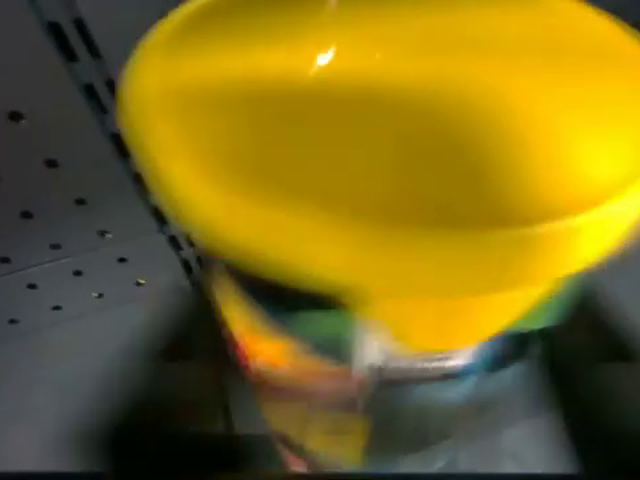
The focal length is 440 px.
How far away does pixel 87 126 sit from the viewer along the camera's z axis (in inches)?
8.54

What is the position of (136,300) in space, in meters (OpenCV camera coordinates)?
(-0.124, 0.042, 0.303)

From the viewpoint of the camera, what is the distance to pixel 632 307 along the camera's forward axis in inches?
10.20

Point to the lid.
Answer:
[404, 159]

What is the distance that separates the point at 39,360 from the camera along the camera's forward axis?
0.28 meters

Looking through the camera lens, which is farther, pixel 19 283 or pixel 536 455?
pixel 19 283

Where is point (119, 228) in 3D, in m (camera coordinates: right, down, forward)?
(-0.118, -0.006, 0.264)

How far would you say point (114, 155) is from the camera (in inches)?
9.06

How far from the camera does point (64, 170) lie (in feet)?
0.76

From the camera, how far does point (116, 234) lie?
0.27 metres

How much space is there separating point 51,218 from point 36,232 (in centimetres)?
1.4

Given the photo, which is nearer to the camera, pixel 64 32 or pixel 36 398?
pixel 64 32

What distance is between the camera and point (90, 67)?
20.3 cm

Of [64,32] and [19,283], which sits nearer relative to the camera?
[64,32]

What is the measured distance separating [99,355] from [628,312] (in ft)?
1.09

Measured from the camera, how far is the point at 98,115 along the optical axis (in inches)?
8.49

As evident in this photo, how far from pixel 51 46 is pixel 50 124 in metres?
0.04
